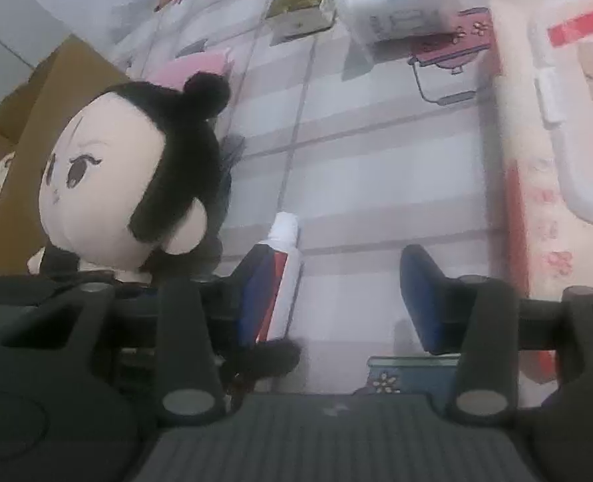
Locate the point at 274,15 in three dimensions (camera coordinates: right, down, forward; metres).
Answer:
(-0.021, -0.187, 0.386)

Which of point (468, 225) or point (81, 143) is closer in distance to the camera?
point (468, 225)

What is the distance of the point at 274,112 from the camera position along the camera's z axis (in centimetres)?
37.4

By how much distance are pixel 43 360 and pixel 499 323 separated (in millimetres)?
73

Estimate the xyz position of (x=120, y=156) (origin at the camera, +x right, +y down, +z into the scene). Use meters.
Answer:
(-0.109, -0.049, 0.292)

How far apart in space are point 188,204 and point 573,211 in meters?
0.234

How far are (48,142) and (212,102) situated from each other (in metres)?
0.215

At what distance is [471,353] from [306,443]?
1.23 inches

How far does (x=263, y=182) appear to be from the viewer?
353 mm

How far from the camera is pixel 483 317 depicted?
3.30 inches

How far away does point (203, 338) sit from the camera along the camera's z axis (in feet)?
0.261

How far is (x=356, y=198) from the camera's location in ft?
0.983

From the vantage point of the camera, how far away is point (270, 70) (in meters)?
0.399

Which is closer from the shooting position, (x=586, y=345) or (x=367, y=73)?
(x=586, y=345)

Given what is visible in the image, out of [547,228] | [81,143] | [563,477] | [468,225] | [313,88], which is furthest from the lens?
[313,88]

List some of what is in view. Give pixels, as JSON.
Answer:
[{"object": "cardboard box", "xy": [15, 146]}, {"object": "doll", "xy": [128, 172]}, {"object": "tube", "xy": [281, 265]}]

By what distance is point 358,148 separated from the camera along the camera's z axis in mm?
311

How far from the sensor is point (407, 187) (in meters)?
0.279
